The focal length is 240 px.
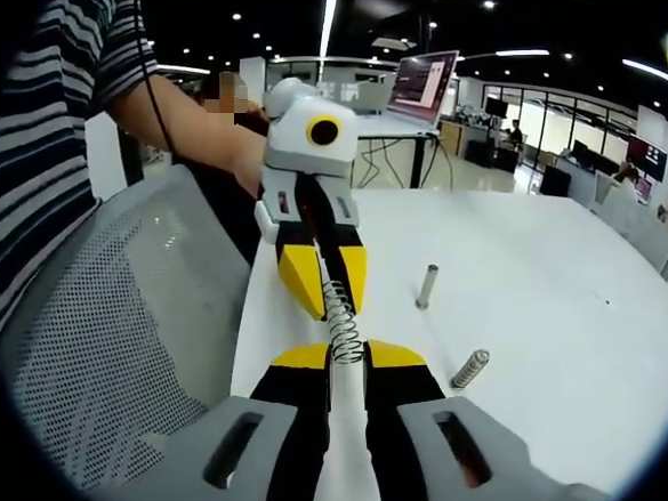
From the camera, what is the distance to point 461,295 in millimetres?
283

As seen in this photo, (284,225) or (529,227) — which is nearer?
(284,225)

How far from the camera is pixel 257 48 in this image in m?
3.881

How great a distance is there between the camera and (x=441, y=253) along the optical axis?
1.186 ft

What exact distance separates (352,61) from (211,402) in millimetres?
6101

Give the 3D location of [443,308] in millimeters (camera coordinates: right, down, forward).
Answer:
(132, 72, 266)

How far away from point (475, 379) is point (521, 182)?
4.965 meters

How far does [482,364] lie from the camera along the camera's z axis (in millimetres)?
149

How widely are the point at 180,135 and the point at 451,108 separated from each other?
590.9 centimetres

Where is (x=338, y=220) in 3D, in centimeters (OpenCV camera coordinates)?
(0.4, -2.3, 18.4)

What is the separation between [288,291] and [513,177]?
509.7 cm

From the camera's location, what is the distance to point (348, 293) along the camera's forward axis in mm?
148

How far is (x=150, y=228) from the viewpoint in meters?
0.186

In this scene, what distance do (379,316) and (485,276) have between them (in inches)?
7.25

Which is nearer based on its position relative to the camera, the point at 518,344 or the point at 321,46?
the point at 518,344

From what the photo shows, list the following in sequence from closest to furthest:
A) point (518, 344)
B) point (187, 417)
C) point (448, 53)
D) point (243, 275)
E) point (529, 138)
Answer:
1. point (187, 417)
2. point (518, 344)
3. point (243, 275)
4. point (448, 53)
5. point (529, 138)

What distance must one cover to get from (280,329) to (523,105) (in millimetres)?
6462

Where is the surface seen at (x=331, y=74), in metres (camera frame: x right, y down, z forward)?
(-0.079, -3.980, 4.445)

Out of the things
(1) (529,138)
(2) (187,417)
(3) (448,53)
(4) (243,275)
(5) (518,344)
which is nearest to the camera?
(2) (187,417)

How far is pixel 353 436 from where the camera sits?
0.152 m

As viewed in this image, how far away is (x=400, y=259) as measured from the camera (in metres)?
0.351

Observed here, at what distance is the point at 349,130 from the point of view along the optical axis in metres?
0.182

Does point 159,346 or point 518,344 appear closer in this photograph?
point 159,346
